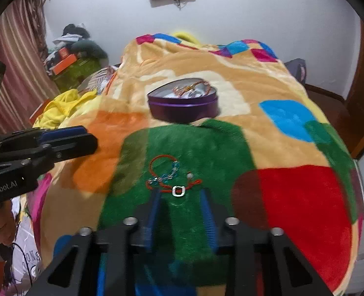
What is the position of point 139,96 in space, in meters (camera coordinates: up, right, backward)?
(0.101, -0.082, -0.275)

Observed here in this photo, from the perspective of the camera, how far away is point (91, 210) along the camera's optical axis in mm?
117

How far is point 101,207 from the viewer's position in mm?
122

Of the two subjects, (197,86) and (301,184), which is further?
(197,86)

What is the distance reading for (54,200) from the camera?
0.124 metres

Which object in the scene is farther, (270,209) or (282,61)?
(282,61)

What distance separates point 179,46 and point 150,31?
100.6cm

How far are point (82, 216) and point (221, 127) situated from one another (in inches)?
7.00

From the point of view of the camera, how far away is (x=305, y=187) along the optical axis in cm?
10.5

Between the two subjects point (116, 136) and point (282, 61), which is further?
point (282, 61)

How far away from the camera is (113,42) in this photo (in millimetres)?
1260

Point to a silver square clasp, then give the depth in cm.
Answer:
(173, 191), 12.9 cm

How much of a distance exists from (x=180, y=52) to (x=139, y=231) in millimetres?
415

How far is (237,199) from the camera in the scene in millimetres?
119

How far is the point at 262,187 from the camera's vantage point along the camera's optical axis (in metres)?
0.119

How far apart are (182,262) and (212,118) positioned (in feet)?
0.549

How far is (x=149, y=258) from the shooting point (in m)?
0.093

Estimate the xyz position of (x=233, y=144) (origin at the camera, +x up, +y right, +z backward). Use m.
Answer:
(0.004, 0.054, -0.156)
